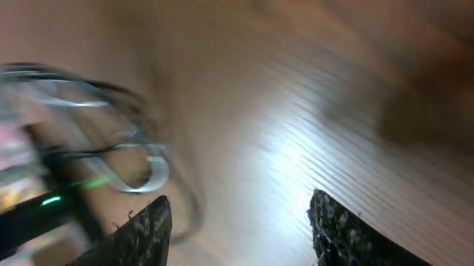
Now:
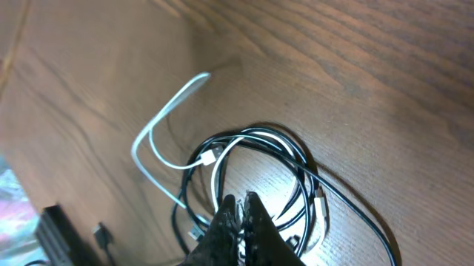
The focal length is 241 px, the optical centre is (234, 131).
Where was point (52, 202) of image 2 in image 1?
[35, 122]
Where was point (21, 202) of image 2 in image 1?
hidden
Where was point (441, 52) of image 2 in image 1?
out of view
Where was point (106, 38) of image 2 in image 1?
out of view
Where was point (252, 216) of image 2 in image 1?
on the gripper
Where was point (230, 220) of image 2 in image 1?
on the gripper
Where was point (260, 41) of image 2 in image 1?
out of view
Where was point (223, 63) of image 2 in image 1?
out of view
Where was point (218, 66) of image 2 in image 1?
out of view
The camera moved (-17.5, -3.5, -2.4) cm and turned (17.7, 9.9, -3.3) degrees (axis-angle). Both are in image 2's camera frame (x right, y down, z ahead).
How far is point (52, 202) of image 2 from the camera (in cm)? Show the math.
In image 1: (35, 122)
Lens distortion: small
With the camera's turn undone = (35, 122) rotated by (-17.7, -9.9, 3.3) degrees = (-58, 188)
Parallax in x = -58 - 52 = -110 px
Pixels from centre = -58 - 234 = -292 px
Depth = (focal length * move right - pixels from centre * move ahead) / parallax = (241 * (-17.5) - (-292) * (-2.4)) / (-110) = (-4217.5 - 700.8) / (-110) = -4918.3 / (-110) = 44.7 cm
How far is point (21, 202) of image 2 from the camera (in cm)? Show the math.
In image 1: hidden, so can't triangulate
Estimated depth: about 79.2 cm
